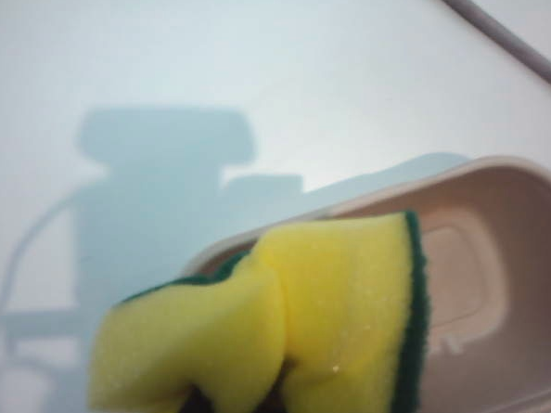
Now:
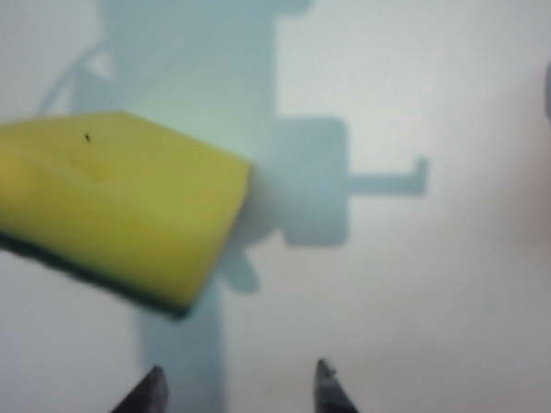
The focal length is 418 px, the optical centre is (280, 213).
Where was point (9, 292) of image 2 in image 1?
out of view
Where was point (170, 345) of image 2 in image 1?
out of view
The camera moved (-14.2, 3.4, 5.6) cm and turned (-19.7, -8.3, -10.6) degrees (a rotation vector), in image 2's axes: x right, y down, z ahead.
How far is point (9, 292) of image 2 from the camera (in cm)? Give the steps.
In image 1: out of view, so can't triangulate
Depth by eye: about 26.7 cm
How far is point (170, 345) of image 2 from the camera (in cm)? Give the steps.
In image 1: out of view, so can't triangulate
Depth by eye: about 26.6 cm
